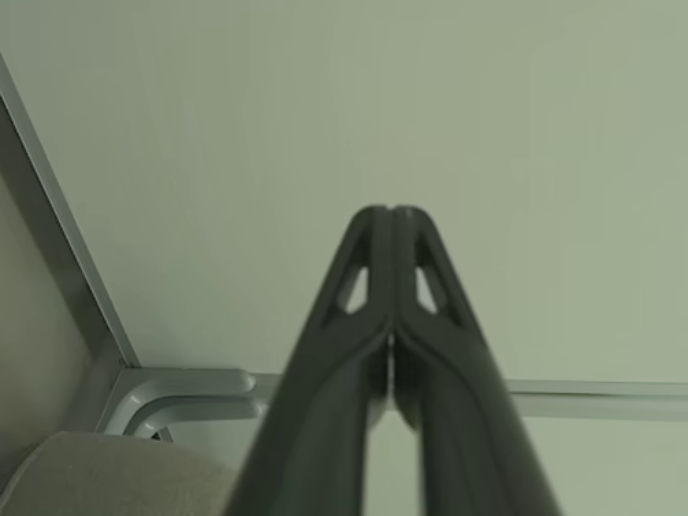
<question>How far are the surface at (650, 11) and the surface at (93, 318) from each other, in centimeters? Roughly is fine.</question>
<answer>81 cm</answer>
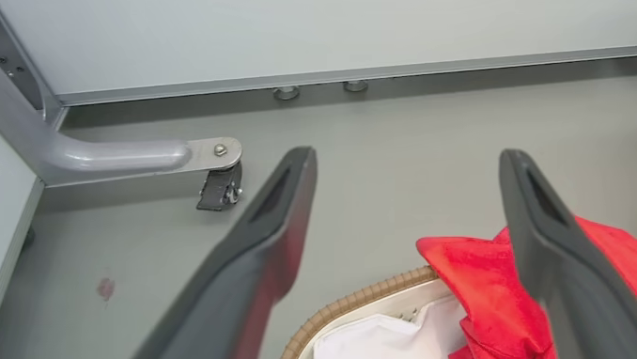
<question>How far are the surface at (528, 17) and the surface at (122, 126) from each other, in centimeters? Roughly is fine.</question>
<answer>59 cm</answer>
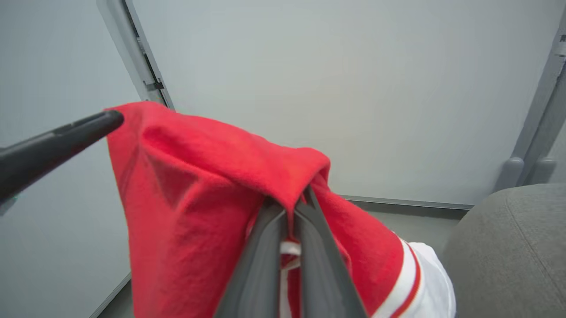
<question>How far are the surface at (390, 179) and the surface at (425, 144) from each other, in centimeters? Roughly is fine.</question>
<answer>14 cm</answer>
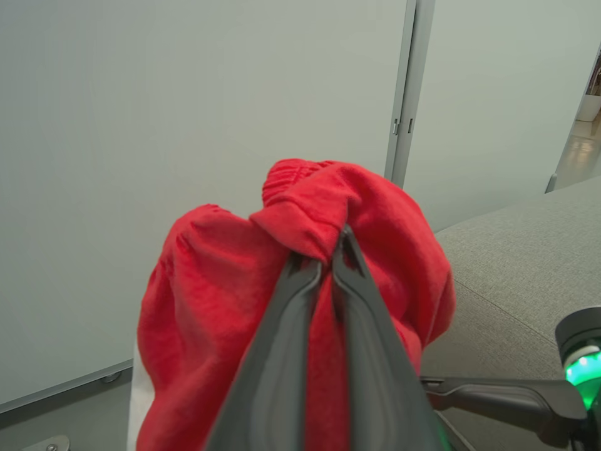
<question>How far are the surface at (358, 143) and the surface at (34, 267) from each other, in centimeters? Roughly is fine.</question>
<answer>62 cm</answer>
